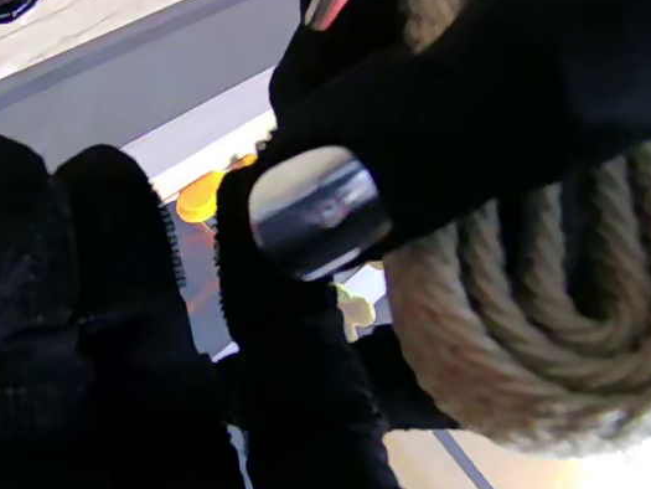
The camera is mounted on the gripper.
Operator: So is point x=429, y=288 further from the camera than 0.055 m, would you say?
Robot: yes
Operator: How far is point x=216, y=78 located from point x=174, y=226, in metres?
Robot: 0.144
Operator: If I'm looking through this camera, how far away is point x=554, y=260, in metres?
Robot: 0.108
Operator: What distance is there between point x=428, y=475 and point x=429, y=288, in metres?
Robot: 0.432
